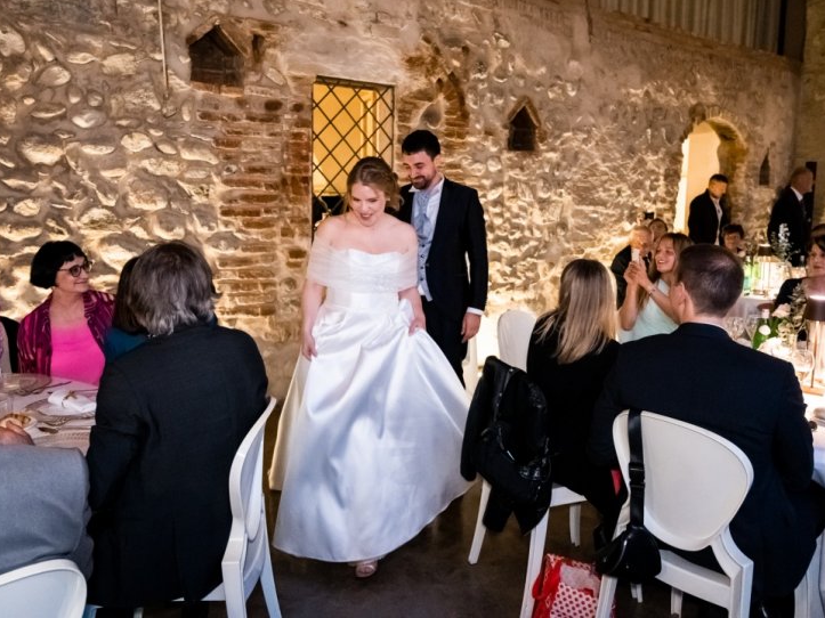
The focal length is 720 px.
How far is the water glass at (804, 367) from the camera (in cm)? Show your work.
Endpoints: (805, 347), (802, 384)
Physical span ≈ 14.1 cm
Apparent span = sqrt((805 - 802)^2 + (384 - 347)^2) = 37 px
Depth = focal length * physical span / apparent span = 720 * 14.1 / 37 = 274.4 cm
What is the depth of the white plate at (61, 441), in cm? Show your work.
Endpoints: (33, 434), (89, 446)
Physical span ≈ 16.6 cm
Apparent span = sqrt((89 - 33)^2 + (446 - 434)^2) = 57 px
Depth = focal length * physical span / apparent span = 720 * 16.6 / 57 = 209.7 cm
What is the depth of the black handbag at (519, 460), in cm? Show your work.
Endpoints: (514, 425), (514, 507)
Physical span ≈ 26.6 cm
Apparent span = 507 - 425 = 82 px
Depth = focal length * physical span / apparent span = 720 * 26.6 / 82 = 233.6 cm
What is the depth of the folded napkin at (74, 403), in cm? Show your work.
Endpoints: (46, 399), (96, 404)
Physical span ≈ 16.5 cm
Apparent span = sqrt((96 - 46)^2 + (404 - 399)^2) = 50 px
Depth = focal length * physical span / apparent span = 720 * 16.5 / 50 = 237.6 cm
